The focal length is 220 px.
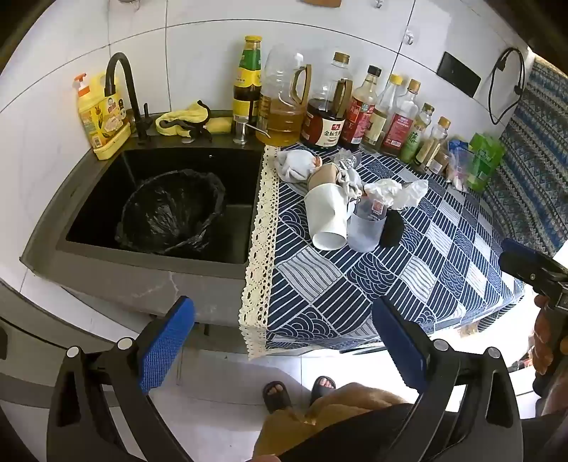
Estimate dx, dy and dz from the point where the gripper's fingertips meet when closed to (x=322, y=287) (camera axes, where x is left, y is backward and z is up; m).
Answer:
(-0.056, -0.188, -0.039)

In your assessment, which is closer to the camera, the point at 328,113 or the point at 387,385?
the point at 328,113

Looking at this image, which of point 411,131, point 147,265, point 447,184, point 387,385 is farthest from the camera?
point 387,385

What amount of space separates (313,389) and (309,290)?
3.028 ft

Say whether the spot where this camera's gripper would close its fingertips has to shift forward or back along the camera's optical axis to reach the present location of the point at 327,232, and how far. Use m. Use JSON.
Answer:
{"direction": "forward", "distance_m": 0.186}

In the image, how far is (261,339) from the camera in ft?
1.132

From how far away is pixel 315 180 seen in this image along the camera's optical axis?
372 mm

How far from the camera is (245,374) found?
0.944 m

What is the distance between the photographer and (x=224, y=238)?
556 millimetres

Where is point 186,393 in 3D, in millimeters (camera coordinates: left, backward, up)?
(500, -820, -791)

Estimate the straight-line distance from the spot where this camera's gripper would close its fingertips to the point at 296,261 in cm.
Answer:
20.7

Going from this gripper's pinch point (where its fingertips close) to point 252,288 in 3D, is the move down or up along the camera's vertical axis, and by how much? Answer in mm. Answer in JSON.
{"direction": "down", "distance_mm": 36}

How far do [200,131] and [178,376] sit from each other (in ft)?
3.634

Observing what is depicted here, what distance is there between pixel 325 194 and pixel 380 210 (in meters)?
0.091

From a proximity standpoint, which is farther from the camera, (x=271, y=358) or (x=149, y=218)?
(x=271, y=358)

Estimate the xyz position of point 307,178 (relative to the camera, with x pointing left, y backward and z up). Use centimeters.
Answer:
(-4.2, -40.7, 11.2)

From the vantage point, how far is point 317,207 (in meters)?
0.346

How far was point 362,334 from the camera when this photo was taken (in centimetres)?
29.1

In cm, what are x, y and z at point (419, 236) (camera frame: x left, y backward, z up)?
(-29.1, -41.1, 0.3)

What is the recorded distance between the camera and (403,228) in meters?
0.352

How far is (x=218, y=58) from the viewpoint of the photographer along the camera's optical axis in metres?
0.400

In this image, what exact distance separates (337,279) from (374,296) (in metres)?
0.069

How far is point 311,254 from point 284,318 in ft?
0.369

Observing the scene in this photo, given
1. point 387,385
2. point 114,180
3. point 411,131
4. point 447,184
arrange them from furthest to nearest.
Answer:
1. point 387,385
2. point 447,184
3. point 411,131
4. point 114,180

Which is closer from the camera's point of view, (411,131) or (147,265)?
(147,265)

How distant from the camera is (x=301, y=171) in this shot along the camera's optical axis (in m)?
0.404

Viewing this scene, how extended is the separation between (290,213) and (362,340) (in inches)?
9.82
